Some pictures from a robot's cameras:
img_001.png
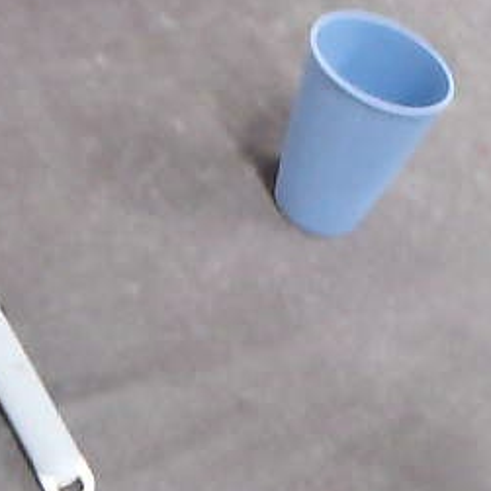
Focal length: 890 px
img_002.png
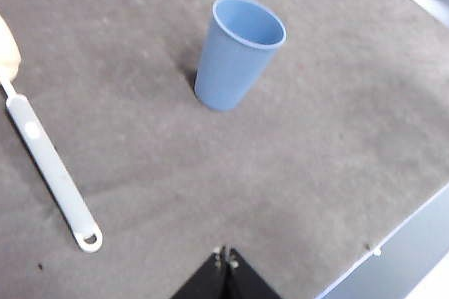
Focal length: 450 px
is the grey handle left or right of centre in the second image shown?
Left.
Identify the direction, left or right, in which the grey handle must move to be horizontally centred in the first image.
Right.
